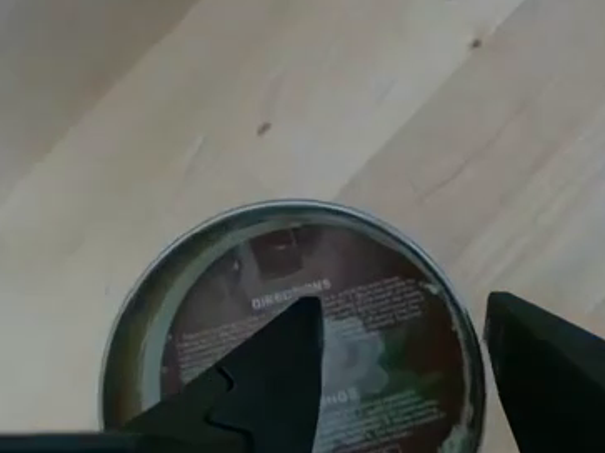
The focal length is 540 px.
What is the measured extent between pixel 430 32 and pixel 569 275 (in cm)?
10.1

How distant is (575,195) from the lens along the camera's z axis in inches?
7.22

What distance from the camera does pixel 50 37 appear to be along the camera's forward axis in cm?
21.5

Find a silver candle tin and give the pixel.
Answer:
[379,350]

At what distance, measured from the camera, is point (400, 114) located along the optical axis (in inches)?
7.66

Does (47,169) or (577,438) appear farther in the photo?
(47,169)

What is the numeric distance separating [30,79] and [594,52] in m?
0.21

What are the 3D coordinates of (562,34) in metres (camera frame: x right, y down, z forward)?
(0.096, -0.071, 0.190)

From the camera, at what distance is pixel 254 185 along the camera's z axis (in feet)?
0.65

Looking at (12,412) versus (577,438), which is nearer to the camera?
(577,438)

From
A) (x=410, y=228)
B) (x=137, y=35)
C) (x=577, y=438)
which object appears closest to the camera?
(x=577, y=438)

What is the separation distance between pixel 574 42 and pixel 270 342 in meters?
0.17

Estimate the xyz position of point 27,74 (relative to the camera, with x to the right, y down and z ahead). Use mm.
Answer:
(-105, -59, 215)

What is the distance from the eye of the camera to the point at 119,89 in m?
0.21

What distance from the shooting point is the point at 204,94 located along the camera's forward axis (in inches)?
8.07

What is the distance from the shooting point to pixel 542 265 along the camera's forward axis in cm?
18.2

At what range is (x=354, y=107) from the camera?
0.647 ft

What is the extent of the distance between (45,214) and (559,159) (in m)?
0.19
